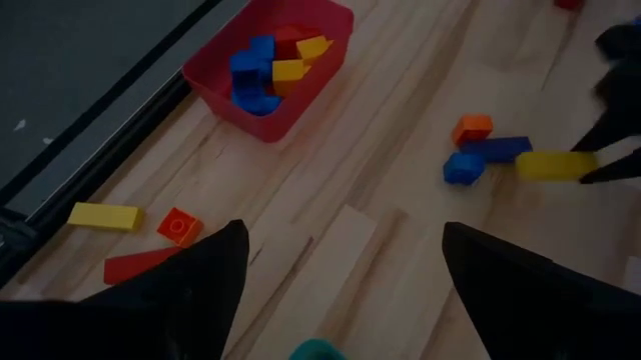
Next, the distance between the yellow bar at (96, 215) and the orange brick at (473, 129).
about 41.7 centimetres

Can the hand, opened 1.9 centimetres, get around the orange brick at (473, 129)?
no

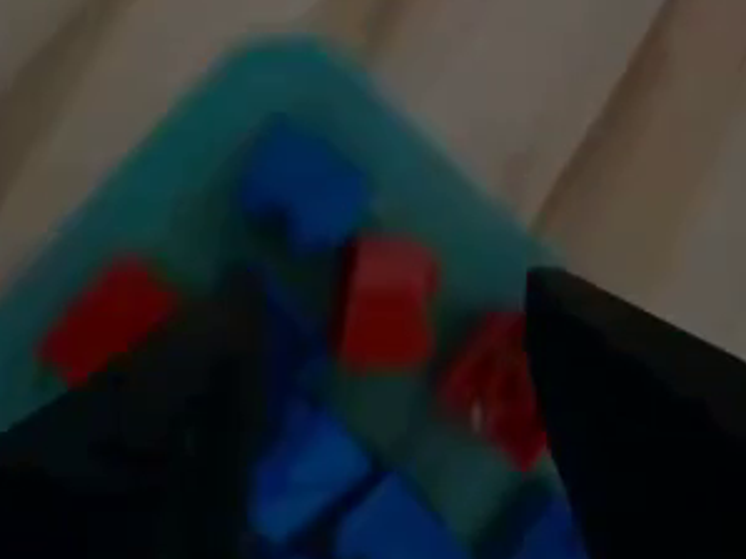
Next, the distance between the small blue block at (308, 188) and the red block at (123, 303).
about 5.3 centimetres

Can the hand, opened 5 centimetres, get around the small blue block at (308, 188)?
yes

